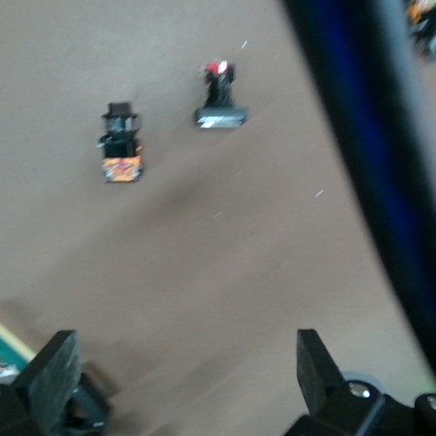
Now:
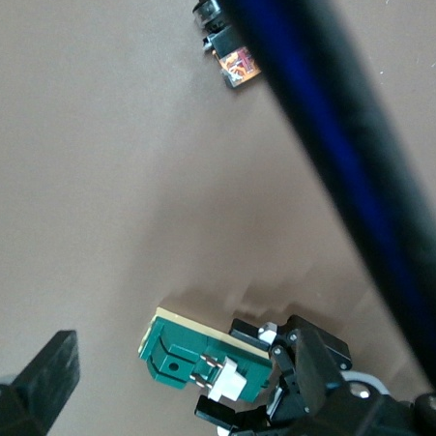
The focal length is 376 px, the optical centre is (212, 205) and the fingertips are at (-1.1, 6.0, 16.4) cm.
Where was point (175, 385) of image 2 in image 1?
out of view
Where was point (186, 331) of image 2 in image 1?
out of view
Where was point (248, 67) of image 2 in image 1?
[123, 172]
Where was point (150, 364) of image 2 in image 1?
out of view
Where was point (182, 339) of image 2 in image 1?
out of view
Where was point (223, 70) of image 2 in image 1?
[104, 166]
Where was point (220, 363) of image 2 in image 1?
[4, 368]
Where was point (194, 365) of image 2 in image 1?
out of view
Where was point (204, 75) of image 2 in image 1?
[91, 157]
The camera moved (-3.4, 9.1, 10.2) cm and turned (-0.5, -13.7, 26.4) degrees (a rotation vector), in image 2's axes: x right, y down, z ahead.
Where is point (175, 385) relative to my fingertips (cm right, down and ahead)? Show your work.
Same point in image 1: out of view, so can't triangulate
Depth ≈ 32.5 cm
Right of the camera = (x − centre x) × depth ÷ focal length = (175 − 212) × 32.5 ÷ 376 = -3.2 cm
Down from the camera = (y − centre y) × depth ÷ focal length = (385 − 205) × 32.5 ÷ 376 = 15.6 cm
From the fingertips = (right, down, depth) − fingertips = (-3.2, 15.6, 32.5) − (-1.1, 6.0, 16.4) = (-2.1, 9.6, 16.1) cm
Would closing now pinch that exact spot? no
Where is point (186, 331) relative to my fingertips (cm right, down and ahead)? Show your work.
Same point in image 1: out of view, so can't triangulate
Depth ≈ 33.7 cm
Right of the camera = (x − centre x) × depth ÷ focal length = (186 − 212) × 33.7 ÷ 376 = -2.3 cm
Down from the camera = (y − centre y) × depth ÷ focal length = (331 − 205) × 33.7 ÷ 376 = 11.3 cm
From the fingertips = (right, down, depth) − fingertips = (-2.3, 11.3, 33.7) − (-1.1, 6.0, 16.4) = (-1.2, 5.3, 17.3) cm
Would closing now pinch that exact spot? no
